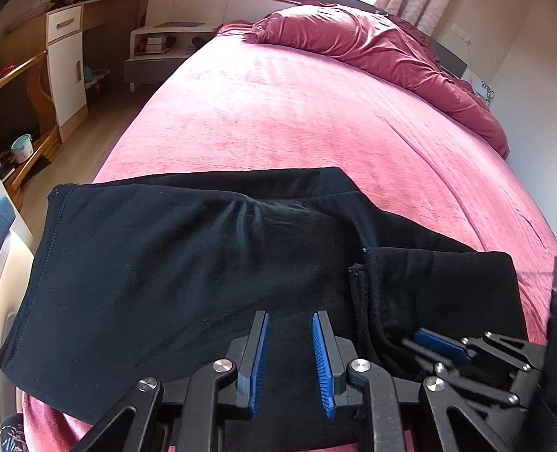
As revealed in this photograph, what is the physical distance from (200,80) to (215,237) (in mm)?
402

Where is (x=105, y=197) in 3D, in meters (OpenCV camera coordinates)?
(-0.158, -0.030, 0.188)

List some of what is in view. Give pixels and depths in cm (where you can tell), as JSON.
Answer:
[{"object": "white cabinet", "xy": [67, 61]}, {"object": "bunched pink duvet", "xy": [357, 44], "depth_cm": 80.0}, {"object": "pink bed", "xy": [296, 109], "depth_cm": 40.0}]

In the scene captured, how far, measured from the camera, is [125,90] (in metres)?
1.264

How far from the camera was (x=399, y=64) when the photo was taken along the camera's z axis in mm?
844

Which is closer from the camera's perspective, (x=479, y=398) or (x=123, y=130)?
(x=479, y=398)

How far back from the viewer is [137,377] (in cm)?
11.8

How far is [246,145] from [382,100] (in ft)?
1.731

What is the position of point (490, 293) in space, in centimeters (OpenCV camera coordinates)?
(22.1, 6.5, 18.4)

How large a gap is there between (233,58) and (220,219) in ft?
1.943

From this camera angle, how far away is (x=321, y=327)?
0.100m

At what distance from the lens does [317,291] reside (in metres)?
0.190

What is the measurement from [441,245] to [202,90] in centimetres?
45.3

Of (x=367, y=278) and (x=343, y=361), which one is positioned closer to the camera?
(x=343, y=361)

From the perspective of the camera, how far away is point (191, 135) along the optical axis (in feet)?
0.995

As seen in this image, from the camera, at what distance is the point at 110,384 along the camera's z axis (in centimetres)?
10.8

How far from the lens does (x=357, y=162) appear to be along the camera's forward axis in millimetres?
334

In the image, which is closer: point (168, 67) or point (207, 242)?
point (207, 242)
